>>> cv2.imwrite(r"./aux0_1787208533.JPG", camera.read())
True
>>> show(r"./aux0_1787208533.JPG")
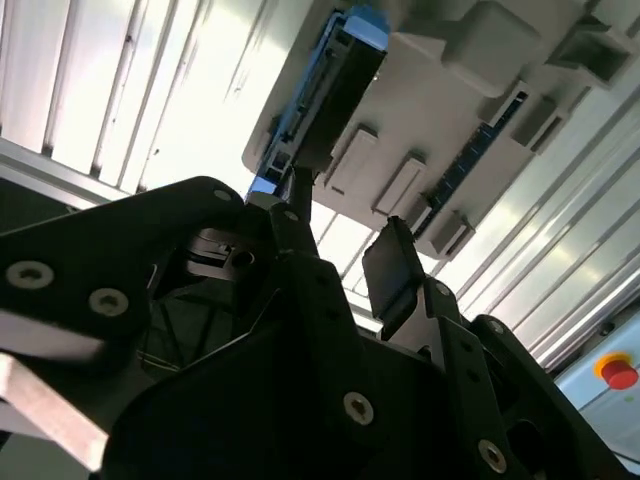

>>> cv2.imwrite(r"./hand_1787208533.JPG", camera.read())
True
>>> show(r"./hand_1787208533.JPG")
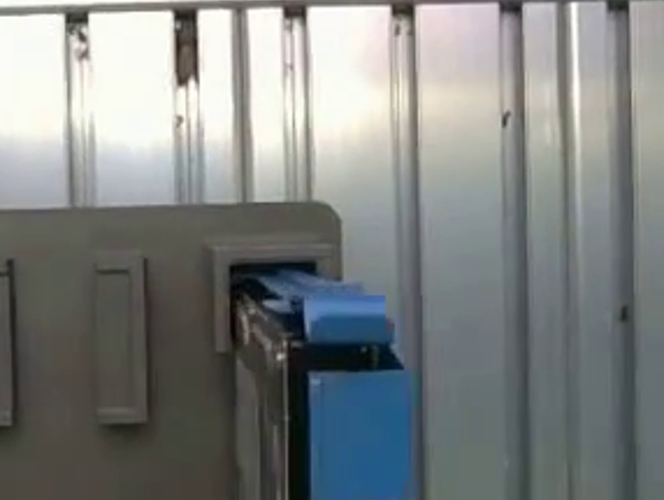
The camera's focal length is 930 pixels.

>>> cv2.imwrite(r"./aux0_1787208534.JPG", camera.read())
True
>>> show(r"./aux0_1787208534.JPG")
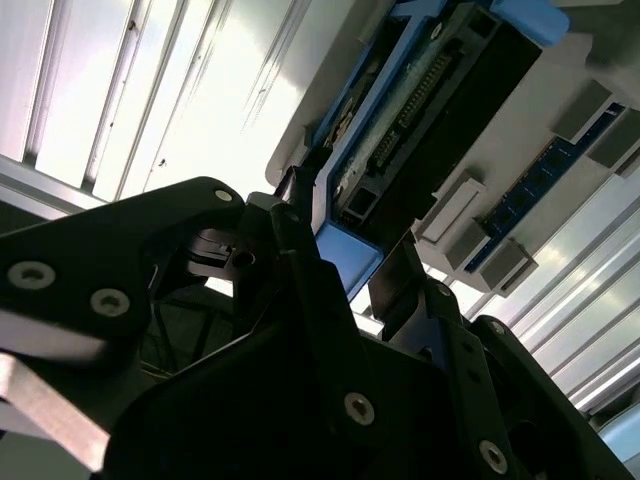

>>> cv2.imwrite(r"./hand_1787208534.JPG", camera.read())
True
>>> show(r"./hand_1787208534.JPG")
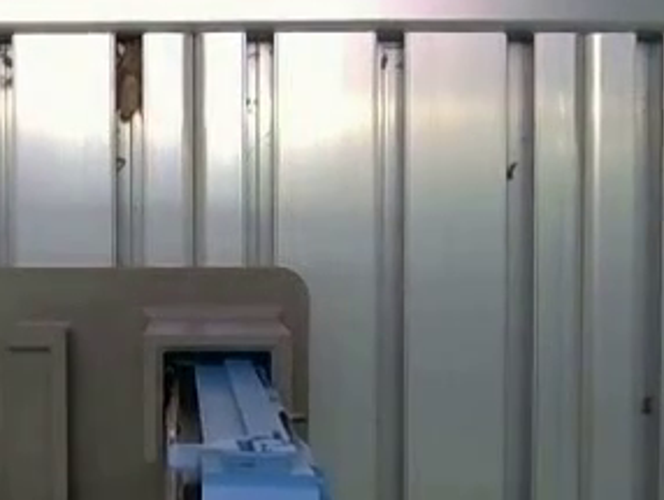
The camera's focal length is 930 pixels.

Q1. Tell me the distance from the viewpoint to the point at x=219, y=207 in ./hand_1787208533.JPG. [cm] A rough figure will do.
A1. About 33 cm

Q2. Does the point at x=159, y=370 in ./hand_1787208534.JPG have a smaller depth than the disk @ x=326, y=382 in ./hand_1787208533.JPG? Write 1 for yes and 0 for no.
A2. 0

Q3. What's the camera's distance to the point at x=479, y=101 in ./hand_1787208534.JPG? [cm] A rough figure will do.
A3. About 29 cm

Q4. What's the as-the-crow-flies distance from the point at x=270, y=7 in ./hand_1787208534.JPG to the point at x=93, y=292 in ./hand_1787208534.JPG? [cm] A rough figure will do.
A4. About 10 cm

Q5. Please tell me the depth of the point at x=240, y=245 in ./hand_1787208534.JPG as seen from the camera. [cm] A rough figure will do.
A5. About 28 cm

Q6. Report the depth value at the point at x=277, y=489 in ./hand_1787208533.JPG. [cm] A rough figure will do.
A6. About 19 cm

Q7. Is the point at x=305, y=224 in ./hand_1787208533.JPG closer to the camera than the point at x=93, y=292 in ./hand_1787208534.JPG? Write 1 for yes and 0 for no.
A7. 0

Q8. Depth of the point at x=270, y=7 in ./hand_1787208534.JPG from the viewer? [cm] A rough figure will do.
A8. About 28 cm

